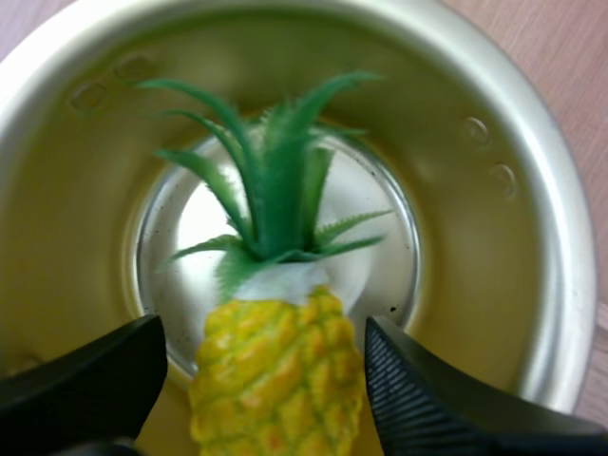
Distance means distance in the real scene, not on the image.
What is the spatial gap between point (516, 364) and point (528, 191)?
0.047 meters

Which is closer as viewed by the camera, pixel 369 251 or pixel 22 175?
pixel 22 175

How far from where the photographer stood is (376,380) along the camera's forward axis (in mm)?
102

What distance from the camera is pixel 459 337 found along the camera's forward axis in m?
0.128

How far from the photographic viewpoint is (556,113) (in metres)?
0.160

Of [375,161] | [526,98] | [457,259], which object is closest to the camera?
[526,98]

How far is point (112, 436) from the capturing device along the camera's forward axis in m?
0.087

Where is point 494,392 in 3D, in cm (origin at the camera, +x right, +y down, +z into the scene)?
(3.5, 3.0, 6.8)

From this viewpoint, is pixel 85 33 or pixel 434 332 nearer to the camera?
pixel 85 33

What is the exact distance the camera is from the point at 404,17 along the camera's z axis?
3.39 inches

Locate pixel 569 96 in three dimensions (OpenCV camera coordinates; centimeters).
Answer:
(11.5, -5.9, 16.0)

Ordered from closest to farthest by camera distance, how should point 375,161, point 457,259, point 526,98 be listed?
point 526,98 → point 457,259 → point 375,161

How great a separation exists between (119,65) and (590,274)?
0.130 metres

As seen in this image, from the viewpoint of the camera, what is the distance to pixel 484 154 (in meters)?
0.104

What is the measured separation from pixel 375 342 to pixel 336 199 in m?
0.066

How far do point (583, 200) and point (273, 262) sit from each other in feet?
0.263

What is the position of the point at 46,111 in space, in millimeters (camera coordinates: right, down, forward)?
(-66, -30, 92)

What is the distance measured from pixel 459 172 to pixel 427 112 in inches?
0.88

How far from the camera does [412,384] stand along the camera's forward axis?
77 millimetres

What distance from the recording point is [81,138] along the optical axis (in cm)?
10.7

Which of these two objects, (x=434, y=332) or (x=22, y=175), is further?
(x=434, y=332)

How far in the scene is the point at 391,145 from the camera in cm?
14.4

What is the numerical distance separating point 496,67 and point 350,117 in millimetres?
65
